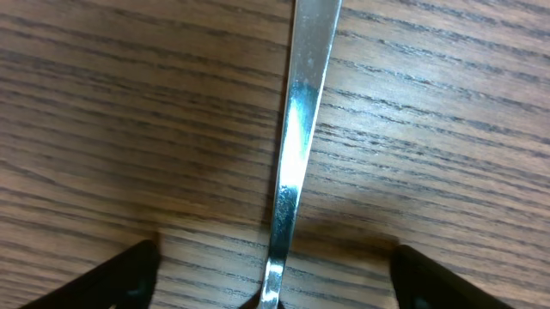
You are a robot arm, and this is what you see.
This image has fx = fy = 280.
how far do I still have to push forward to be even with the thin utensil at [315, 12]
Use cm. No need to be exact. 2 centimeters.
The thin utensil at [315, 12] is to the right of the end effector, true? Yes.
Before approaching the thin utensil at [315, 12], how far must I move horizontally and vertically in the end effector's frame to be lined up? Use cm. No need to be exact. Right: 1 centimeter / up: 7 centimeters.
